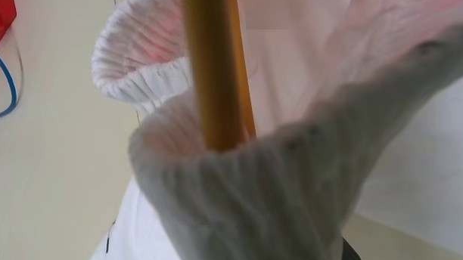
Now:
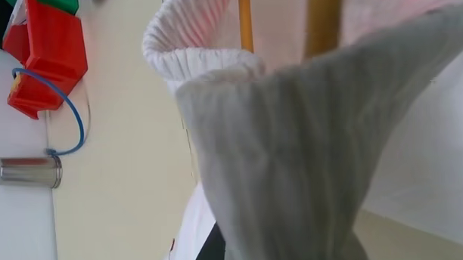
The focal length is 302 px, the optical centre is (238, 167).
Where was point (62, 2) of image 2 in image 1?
out of view
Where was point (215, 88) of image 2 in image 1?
moved
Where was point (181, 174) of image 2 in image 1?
[121, 133]
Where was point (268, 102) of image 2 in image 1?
moved
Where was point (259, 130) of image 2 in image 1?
moved
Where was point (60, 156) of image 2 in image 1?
out of view
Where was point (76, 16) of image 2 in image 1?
out of view
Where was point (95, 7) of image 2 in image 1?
out of view
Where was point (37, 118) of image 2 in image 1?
out of view
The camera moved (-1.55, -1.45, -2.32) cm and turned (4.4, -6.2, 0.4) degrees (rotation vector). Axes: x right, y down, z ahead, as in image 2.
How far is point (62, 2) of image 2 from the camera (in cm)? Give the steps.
Same point in image 1: out of view, so can't triangulate
Estimated depth: about 47.3 cm
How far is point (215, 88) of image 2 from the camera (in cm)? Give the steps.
Same point in image 1: it moved, so can't triangulate
Estimated depth: about 7.2 cm
